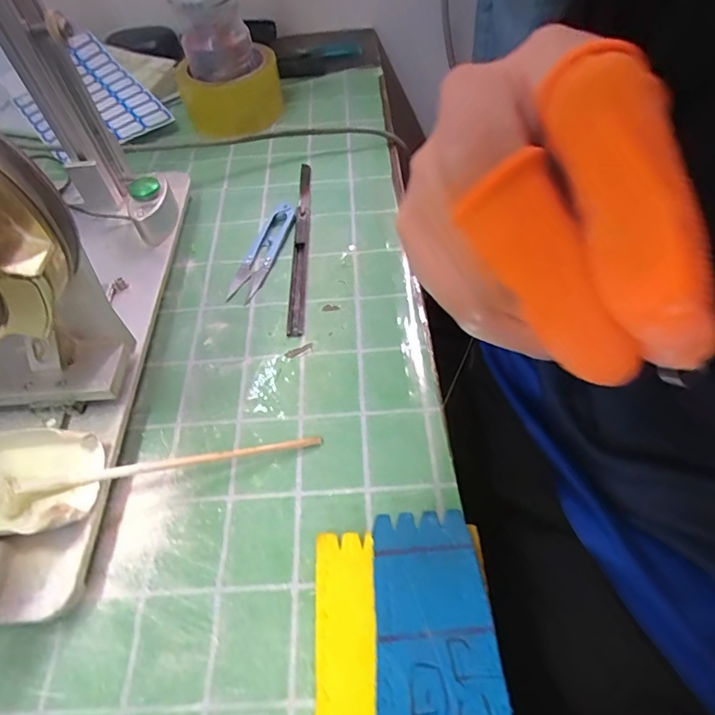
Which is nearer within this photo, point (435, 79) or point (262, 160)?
point (262, 160)

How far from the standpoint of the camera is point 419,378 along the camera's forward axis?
0.306 metres

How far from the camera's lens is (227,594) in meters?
0.239

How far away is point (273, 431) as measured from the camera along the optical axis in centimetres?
29.1

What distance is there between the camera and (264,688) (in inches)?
8.48

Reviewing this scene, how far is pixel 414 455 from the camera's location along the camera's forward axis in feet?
0.908

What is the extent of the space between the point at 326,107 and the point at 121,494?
41.2 cm

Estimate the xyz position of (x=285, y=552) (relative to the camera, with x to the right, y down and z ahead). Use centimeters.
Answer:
(-3.8, 10.2, 24.9)

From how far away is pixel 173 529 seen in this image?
262 millimetres

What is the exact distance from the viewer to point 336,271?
0.365 metres

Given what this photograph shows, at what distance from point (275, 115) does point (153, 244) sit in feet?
0.683

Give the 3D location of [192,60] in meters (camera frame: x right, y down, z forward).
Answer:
(-0.152, -0.273, 0.440)

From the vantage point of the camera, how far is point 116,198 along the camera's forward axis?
40.0 cm

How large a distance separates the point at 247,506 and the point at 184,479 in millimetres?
44

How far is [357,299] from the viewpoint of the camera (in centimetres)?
34.8

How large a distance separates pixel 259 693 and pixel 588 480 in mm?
218

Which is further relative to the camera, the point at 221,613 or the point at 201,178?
the point at 201,178

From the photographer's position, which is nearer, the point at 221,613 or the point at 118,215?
the point at 221,613

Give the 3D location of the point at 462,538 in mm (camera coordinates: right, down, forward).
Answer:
(50, 85, 226)

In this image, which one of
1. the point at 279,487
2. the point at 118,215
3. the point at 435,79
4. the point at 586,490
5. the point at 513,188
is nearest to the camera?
the point at 513,188

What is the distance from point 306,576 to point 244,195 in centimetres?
32.3

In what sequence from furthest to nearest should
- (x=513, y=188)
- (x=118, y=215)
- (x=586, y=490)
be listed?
(x=118, y=215) → (x=586, y=490) → (x=513, y=188)

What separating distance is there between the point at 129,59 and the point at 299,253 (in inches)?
14.22
